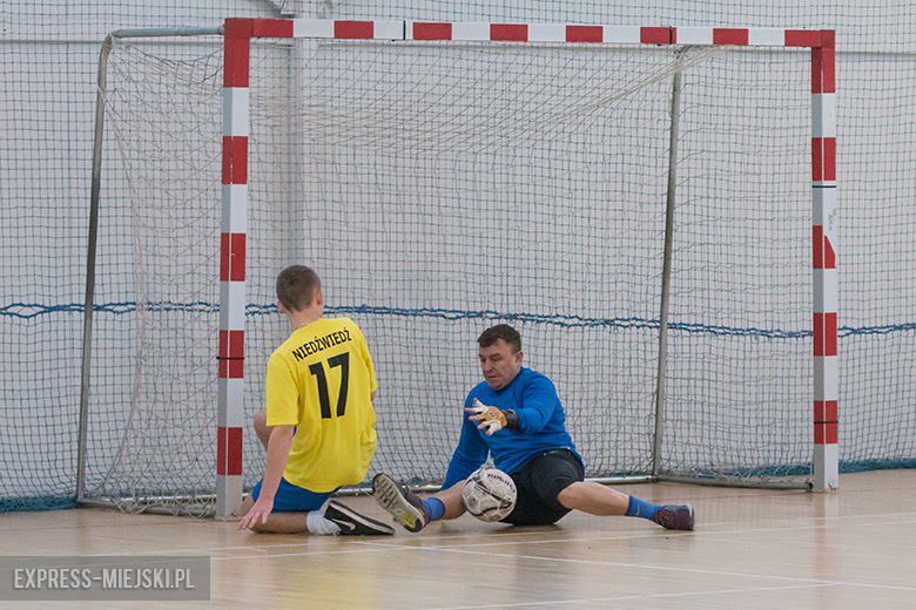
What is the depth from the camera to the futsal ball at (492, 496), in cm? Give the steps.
Edge pixels: (488, 465), (488, 522)
True span across the line of sight: about 29.8 cm
Span in pixels = 522 - 465 = 57 px
Focal length: about 2780 px
Distance = focal length * true span / span in pixels = 2780 * 29.8 / 57 = 1453.4 cm
